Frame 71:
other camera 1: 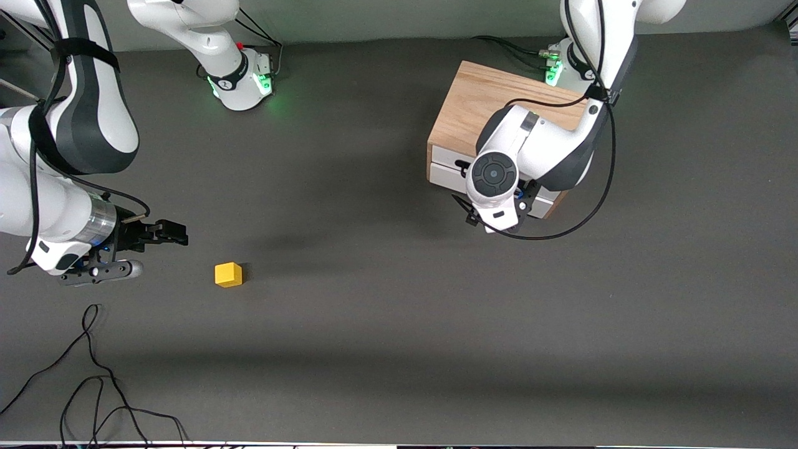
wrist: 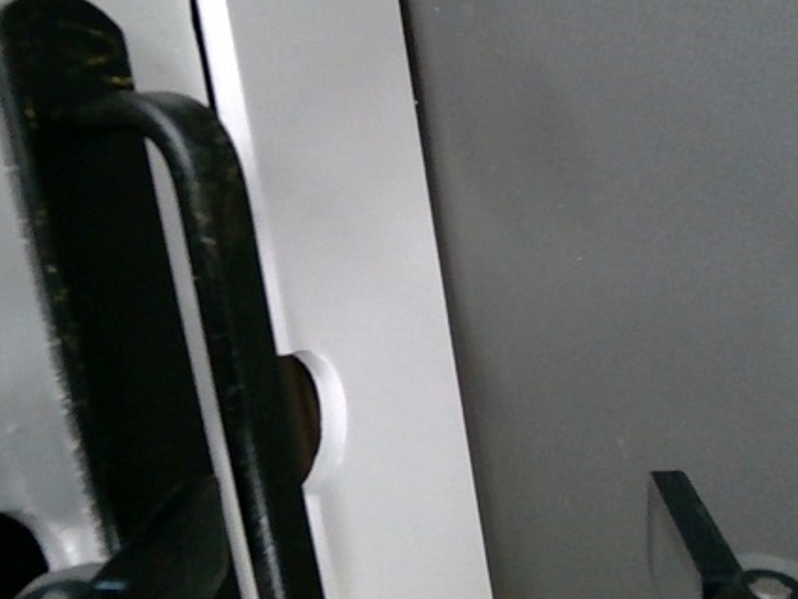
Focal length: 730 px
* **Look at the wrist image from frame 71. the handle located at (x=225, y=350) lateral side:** left
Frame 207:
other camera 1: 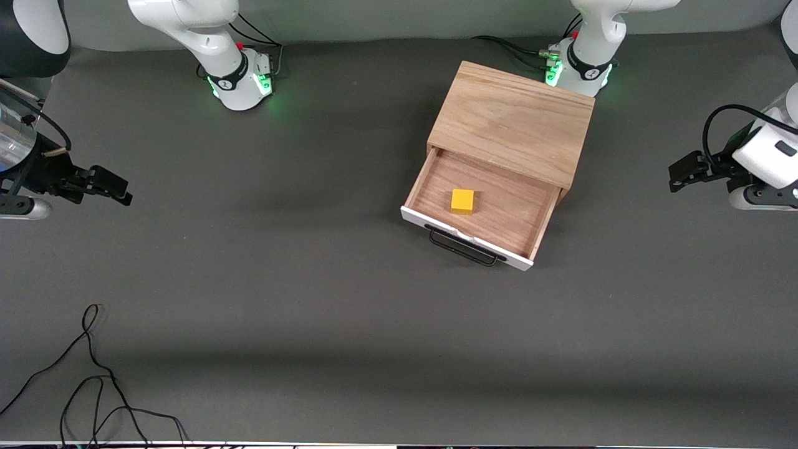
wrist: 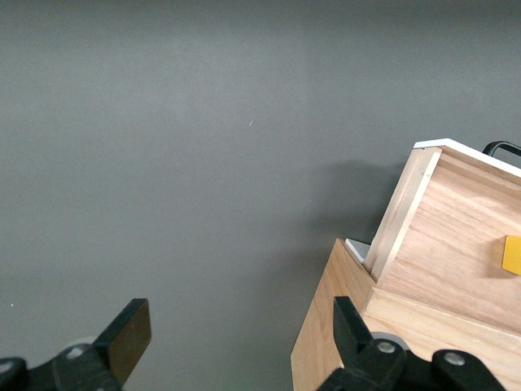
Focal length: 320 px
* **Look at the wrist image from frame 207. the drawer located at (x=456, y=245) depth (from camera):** 44.1 centimeters
